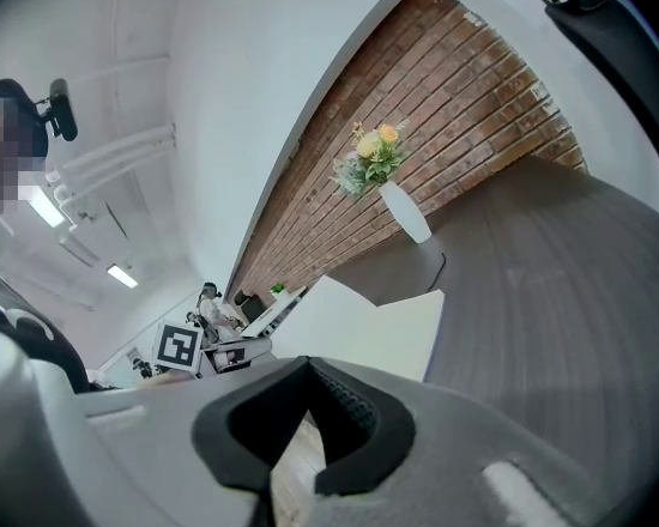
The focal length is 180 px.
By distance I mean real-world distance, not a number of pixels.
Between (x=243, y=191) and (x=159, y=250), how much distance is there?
11.005 ft

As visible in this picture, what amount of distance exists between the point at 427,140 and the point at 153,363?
0.933 metres

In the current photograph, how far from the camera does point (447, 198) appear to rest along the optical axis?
2.087 feet

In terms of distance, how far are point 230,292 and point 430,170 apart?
345.1 cm

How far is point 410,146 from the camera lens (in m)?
0.612

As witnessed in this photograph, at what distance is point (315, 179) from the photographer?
925 millimetres

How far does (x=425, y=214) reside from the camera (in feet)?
2.367

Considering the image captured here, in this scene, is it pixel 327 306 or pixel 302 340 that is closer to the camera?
pixel 302 340

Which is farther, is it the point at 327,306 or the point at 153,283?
the point at 153,283

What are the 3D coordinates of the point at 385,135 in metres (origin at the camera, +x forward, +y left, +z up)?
(0.393, -0.142, 0.313)

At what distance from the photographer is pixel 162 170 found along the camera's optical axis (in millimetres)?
1593

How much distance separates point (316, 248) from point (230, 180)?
31.45 inches

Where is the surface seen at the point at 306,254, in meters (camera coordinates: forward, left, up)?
(1.319, 0.171, 0.067)

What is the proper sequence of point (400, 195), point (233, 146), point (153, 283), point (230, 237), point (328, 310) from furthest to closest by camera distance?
point (153, 283) → point (230, 237) → point (233, 146) → point (400, 195) → point (328, 310)

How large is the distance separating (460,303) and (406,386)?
0.762ft

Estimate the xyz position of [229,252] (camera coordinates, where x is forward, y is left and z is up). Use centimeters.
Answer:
(183.0, 110.7, 13.5)

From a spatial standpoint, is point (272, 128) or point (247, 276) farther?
point (247, 276)

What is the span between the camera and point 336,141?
75.3cm

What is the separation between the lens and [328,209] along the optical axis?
98.8 cm

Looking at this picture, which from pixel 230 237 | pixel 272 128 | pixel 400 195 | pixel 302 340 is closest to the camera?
pixel 302 340

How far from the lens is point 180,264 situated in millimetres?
3672

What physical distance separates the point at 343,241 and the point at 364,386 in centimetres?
101.1

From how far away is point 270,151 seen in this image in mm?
817
